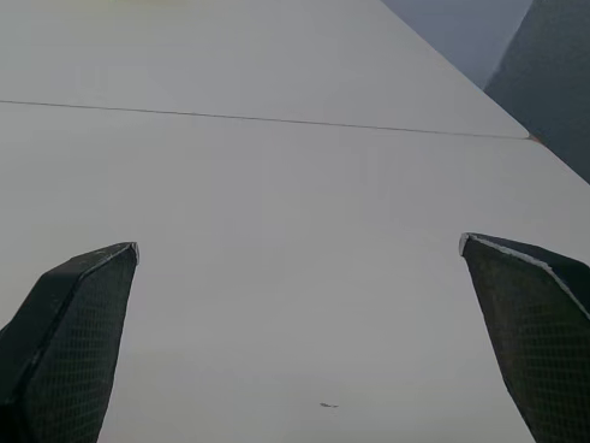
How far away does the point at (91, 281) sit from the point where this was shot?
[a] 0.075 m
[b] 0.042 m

[a]

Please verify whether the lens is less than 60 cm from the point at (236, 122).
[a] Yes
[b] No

[a]

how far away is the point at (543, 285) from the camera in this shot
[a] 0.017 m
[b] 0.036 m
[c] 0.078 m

[c]

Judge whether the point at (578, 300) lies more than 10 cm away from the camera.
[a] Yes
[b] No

[b]

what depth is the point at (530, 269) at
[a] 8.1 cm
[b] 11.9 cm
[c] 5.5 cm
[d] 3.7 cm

[a]

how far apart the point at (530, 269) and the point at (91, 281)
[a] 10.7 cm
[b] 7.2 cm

[b]

